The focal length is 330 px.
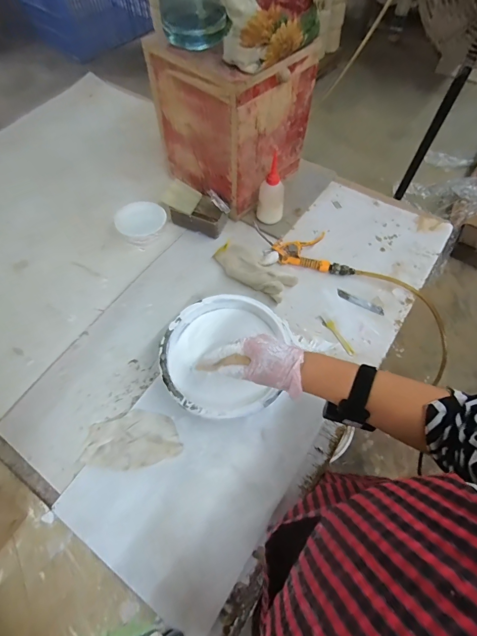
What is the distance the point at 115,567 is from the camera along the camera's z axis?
0.492 m

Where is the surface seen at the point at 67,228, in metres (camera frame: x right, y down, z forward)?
(-0.418, -0.218, 0.809)

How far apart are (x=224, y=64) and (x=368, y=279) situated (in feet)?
1.644

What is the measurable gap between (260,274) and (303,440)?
0.332m

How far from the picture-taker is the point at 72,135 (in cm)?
97.2

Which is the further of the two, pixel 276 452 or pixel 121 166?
pixel 121 166

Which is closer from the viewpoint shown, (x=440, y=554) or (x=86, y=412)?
(x=440, y=554)

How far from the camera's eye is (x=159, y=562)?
0.488 meters

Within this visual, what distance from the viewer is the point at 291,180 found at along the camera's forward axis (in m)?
0.866

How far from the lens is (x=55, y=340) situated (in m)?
0.667

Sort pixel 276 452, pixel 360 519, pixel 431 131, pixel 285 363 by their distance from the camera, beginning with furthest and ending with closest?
pixel 431 131, pixel 276 452, pixel 285 363, pixel 360 519

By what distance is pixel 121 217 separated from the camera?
752mm

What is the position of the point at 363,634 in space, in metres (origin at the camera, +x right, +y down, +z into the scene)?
(0.074, 0.186, 0.194)

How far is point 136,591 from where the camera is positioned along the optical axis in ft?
1.563

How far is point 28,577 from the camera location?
1.614 ft

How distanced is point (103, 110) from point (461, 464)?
1205 mm

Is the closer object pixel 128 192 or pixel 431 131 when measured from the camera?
pixel 128 192

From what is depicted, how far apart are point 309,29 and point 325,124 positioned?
134.3 centimetres

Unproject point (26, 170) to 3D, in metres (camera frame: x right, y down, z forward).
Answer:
(-0.595, -0.416, 0.931)

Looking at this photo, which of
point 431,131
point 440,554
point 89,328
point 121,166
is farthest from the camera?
point 431,131

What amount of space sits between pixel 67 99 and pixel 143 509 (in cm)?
122.2

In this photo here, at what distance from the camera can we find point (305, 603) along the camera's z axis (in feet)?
0.780

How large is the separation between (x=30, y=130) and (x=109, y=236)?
55.4 cm
